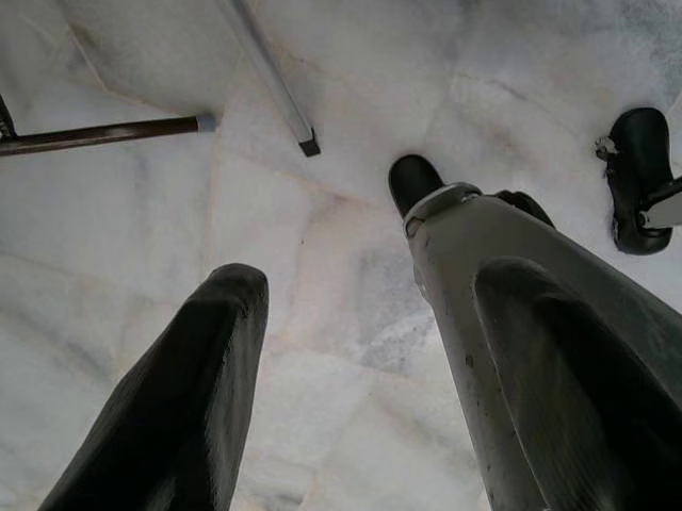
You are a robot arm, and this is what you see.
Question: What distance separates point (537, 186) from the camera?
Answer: Around 22.9 in.

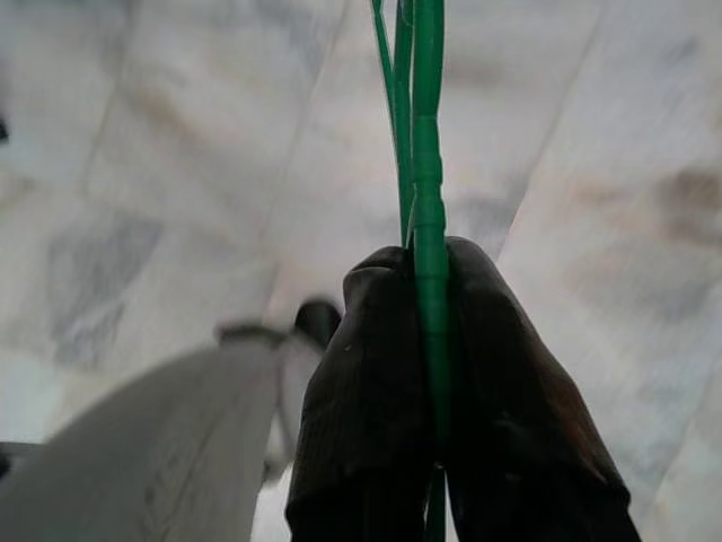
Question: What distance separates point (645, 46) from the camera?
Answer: Around 23.4 in.

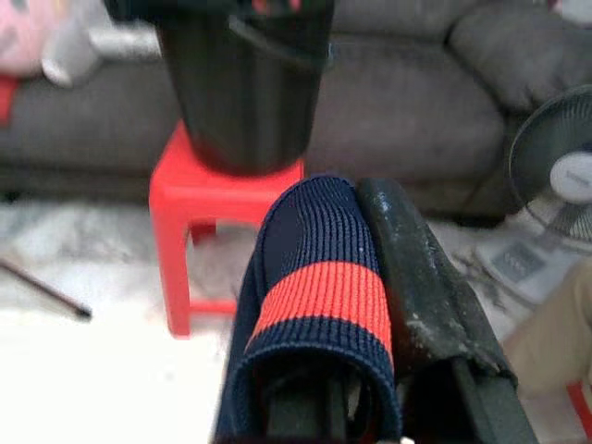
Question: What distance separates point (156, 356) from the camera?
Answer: Around 34.8 in.

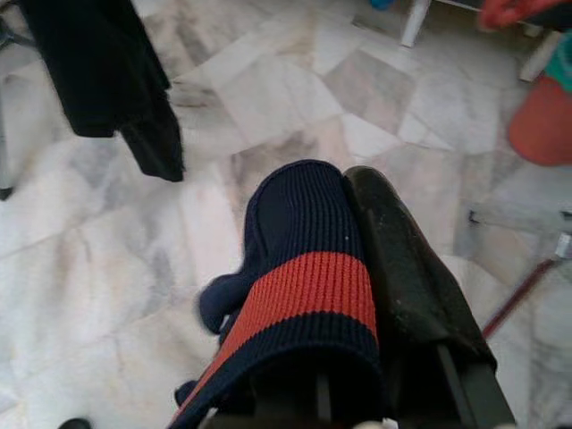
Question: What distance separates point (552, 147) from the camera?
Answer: Around 36.2 in.

